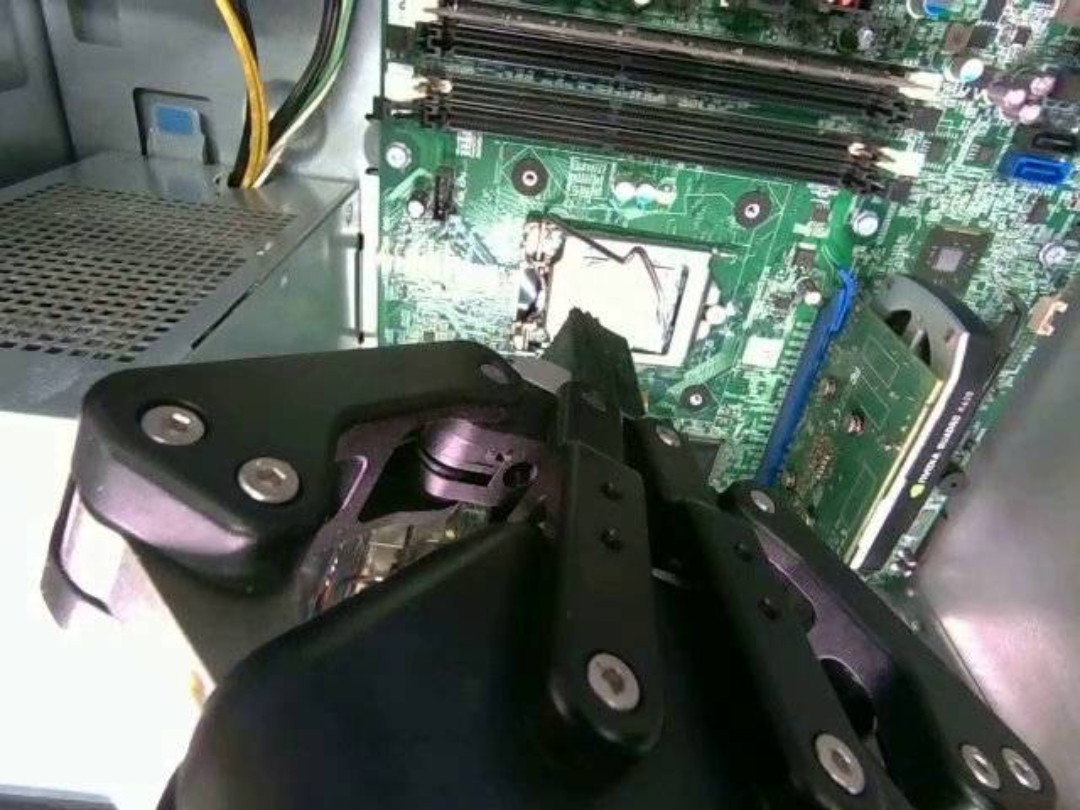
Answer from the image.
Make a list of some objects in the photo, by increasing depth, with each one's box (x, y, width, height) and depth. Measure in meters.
1. metal perforated drive cage: [0, 155, 351, 258]; 0.153 m
2. yellow cable: [216, 0, 52, 189]; 0.186 m
3. green motherboard: [378, 0, 702, 557]; 0.219 m

